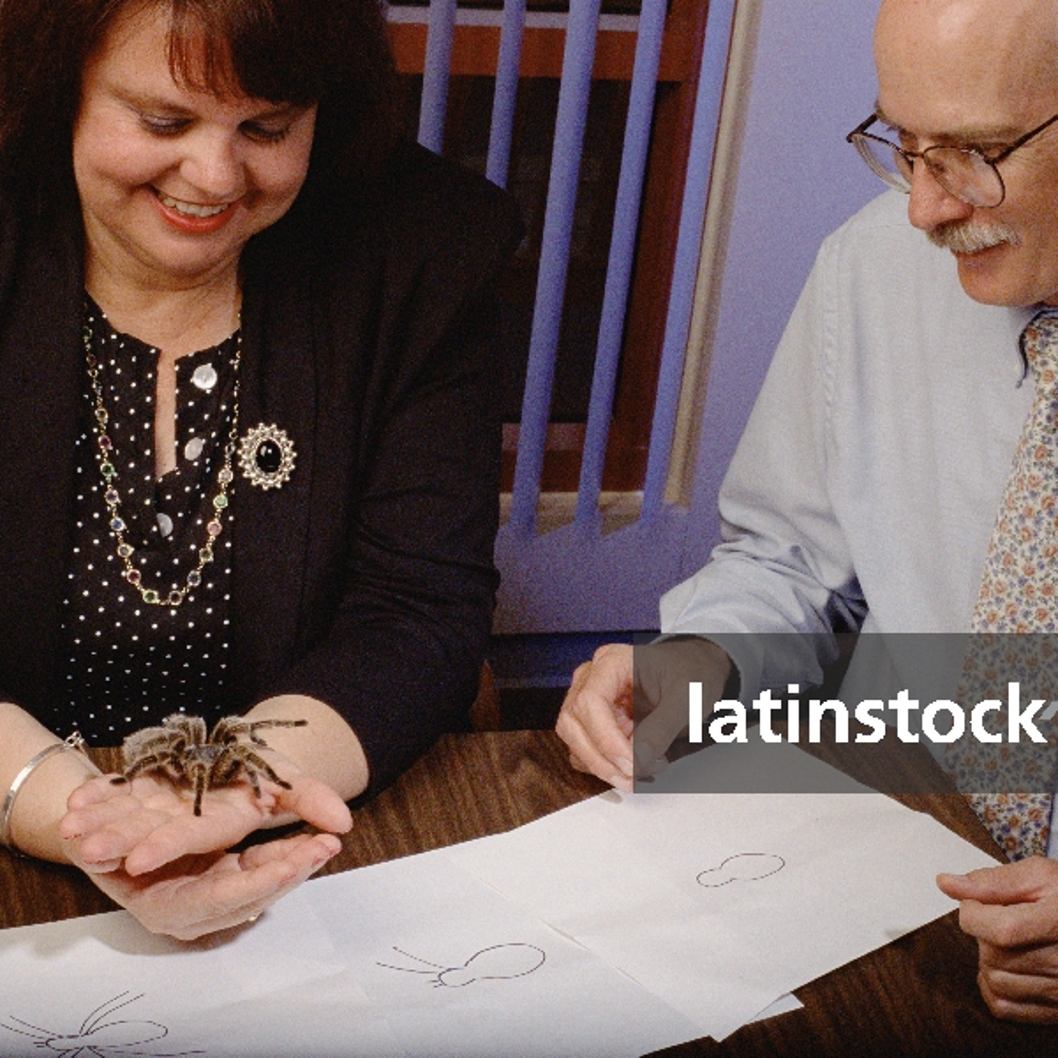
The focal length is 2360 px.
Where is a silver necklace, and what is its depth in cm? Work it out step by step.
Location: (113, 484)
Endpoints: (89, 321), (170, 607)
Span in pixels = √((170 − 89)² + (607 − 321)²) = 297 px
True span ≈ 19.4 cm
Depth = focal length × true span ÷ span in pixels = 2360 × 19.4 ÷ 297 = 154.2 cm
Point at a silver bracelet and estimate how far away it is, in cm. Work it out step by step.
Location: (25, 776)
Endpoints: (2, 841), (74, 732)
Span in pixels = √((74 − 2)² + (841 − 732)²) = 131 px
True span ≈ 7.6 cm
Depth = focal length × true span ÷ span in pixels = 2360 × 7.6 ÷ 131 = 136.9 cm
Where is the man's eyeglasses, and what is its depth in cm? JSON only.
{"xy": [946, 161], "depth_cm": 143.9}
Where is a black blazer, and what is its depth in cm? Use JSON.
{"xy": [0, 431], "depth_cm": 149.1}
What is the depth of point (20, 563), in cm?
149.7
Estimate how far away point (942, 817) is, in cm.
136.8
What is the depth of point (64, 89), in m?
1.455
